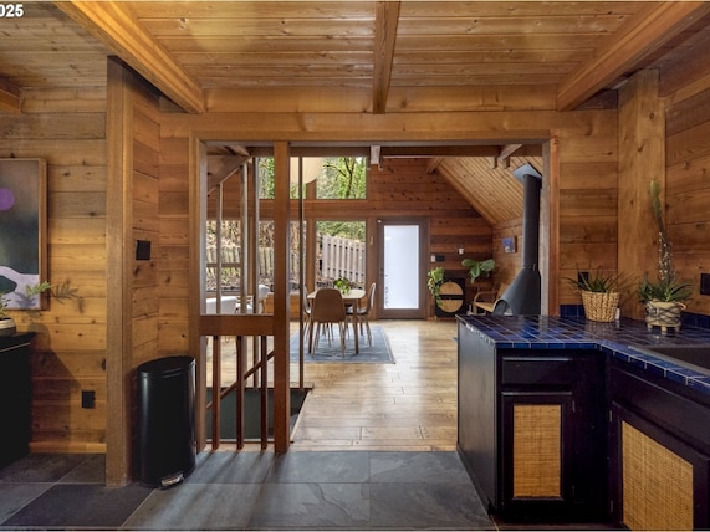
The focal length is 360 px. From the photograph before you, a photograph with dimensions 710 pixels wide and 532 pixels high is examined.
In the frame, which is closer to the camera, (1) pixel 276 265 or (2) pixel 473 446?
(2) pixel 473 446

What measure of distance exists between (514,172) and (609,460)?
3.32 m

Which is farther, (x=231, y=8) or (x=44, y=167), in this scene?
(x=44, y=167)

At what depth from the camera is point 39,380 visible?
239 cm

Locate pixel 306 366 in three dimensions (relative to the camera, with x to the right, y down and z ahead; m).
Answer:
(-0.57, 1.18, 4.32)

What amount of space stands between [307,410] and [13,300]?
2.13 metres

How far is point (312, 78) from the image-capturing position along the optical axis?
2.21m

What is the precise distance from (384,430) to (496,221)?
538 centimetres

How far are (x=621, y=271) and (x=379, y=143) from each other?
1.70 meters

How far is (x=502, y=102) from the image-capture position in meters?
2.24

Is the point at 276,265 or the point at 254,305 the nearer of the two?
the point at 276,265

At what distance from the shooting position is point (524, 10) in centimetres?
154

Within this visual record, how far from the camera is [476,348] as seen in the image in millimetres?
1876

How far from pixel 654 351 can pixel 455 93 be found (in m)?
1.74

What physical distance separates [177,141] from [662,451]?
2.89 m

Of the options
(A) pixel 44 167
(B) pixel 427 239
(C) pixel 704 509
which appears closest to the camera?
(C) pixel 704 509

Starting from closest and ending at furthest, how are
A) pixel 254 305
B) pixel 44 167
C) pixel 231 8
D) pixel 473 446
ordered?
pixel 231 8 → pixel 473 446 → pixel 44 167 → pixel 254 305

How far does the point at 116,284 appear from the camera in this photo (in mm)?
2036

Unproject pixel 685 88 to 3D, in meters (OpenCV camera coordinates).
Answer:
(1.76, -0.94, 1.88)

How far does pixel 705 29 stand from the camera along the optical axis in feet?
5.48

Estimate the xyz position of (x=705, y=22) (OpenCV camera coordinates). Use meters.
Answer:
(1.62, -1.12, 1.63)

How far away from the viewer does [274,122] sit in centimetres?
234

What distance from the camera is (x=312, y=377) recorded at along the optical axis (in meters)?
3.93
